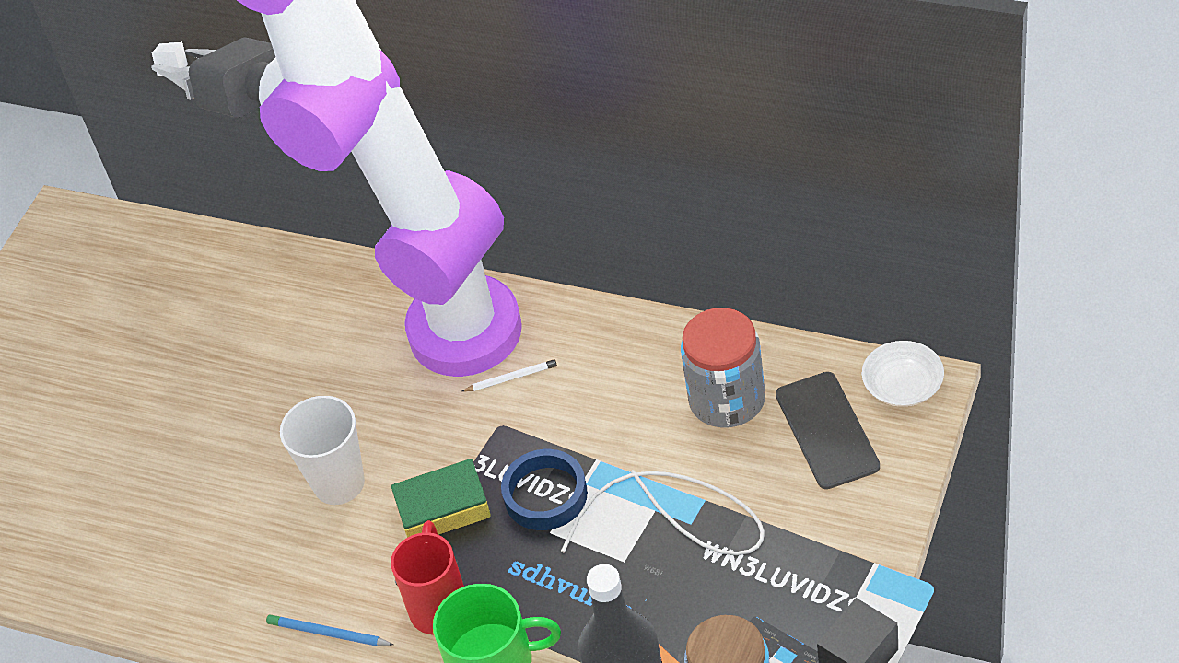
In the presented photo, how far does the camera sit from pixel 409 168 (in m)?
2.33

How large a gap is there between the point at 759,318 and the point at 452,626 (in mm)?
670

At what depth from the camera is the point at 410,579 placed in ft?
7.59

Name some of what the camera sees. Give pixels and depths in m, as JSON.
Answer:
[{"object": "pen", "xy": [326, 631], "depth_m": 2.318}]

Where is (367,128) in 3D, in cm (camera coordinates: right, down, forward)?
(-23.4, -21.4, 227.2)

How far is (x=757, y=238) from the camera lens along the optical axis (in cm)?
261.2

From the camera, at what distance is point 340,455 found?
2.36m

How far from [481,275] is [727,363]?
32.0 centimetres

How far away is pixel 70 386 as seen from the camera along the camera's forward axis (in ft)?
8.53

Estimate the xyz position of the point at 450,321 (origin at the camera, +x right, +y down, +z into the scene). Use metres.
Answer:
(-0.160, -0.011, 2.492)

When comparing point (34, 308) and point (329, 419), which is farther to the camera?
point (34, 308)

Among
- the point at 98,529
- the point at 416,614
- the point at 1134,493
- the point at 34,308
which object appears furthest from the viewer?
the point at 1134,493

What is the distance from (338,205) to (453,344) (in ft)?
1.39

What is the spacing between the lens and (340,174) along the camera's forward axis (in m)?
2.80

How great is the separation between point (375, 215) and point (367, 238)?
58mm

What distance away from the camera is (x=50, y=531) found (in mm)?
2464

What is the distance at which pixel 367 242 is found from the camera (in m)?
2.90

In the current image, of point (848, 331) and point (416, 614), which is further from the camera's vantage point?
point (848, 331)
